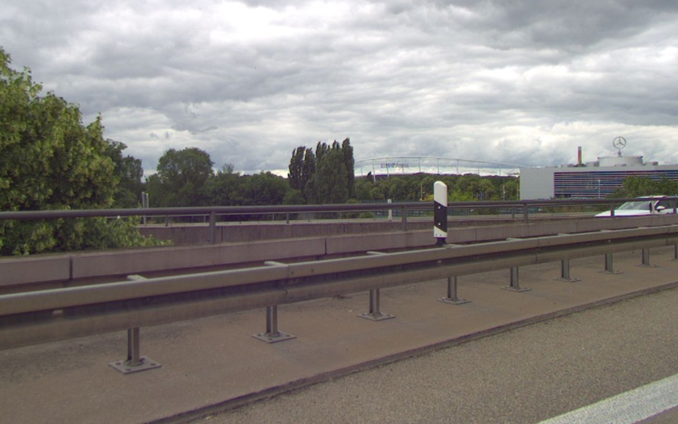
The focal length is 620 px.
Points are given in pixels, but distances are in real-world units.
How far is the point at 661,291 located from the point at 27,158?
8.39 meters

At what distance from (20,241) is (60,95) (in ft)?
7.84

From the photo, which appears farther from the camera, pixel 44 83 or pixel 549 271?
pixel 549 271

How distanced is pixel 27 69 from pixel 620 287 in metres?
8.29

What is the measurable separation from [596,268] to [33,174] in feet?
27.2

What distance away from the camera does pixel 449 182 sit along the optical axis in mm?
6492

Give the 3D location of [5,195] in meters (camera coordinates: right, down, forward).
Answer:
(-4.24, -0.19, 7.38)

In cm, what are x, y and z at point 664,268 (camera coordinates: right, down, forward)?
(489, 80, 1042)

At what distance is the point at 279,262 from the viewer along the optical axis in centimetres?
669

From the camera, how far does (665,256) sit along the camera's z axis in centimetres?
1192

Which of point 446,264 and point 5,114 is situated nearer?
point 446,264

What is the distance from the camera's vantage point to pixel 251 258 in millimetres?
6235

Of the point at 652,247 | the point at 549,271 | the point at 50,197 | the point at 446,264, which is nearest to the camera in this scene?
the point at 446,264

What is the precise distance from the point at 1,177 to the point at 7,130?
45.5 inches

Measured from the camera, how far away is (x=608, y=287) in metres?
8.42

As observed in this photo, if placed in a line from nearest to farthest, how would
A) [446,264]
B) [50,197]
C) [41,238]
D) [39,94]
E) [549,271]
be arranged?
[446,264], [41,238], [50,197], [39,94], [549,271]

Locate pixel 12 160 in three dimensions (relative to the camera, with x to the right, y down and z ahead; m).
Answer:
(-4.24, -0.63, 7.52)

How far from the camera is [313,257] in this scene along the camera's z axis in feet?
23.1

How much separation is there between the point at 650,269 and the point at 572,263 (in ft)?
6.10

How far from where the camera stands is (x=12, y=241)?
725 centimetres

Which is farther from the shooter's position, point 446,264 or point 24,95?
point 24,95

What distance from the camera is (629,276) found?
9524mm

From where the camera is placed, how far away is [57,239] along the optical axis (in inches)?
318
